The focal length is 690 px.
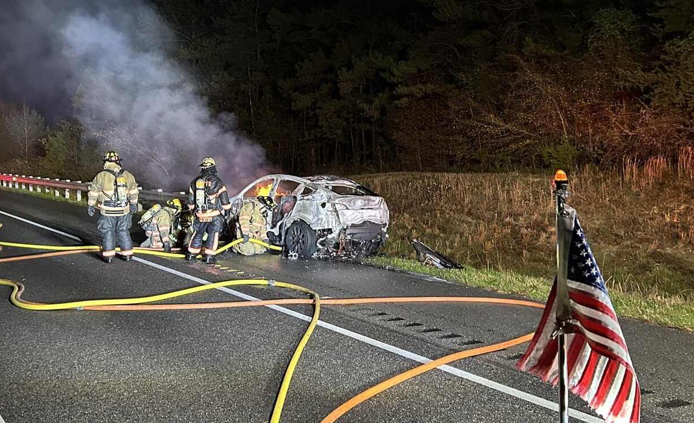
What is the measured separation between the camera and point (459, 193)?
19904mm

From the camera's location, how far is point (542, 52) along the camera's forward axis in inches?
871

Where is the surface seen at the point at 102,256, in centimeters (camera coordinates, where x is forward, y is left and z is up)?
(1097, 397, -72)

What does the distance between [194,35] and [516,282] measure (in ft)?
82.9

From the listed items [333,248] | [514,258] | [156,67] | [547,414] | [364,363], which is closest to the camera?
[547,414]

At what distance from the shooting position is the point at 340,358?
595 centimetres

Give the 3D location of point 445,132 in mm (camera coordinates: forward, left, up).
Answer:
(27150, -3815, 3076)

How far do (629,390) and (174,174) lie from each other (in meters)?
31.2

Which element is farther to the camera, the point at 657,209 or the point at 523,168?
the point at 523,168

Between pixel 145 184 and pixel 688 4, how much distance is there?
23855 mm

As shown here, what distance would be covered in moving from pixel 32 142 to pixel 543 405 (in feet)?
190

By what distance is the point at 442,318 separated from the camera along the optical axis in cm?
758

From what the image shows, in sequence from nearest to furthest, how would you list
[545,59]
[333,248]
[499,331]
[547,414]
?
1. [547,414]
2. [499,331]
3. [333,248]
4. [545,59]

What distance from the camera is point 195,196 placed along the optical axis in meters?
11.1

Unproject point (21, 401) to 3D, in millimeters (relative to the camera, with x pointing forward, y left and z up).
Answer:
(4837, 2342, -1367)

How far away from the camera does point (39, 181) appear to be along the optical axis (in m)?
29.4

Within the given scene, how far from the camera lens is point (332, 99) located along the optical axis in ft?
106

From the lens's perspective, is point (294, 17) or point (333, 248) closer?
point (333, 248)

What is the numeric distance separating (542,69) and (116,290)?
1739 centimetres

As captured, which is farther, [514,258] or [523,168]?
[523,168]

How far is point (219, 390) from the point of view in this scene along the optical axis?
5.11 m

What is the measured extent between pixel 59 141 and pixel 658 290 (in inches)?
1471

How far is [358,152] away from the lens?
3480 cm
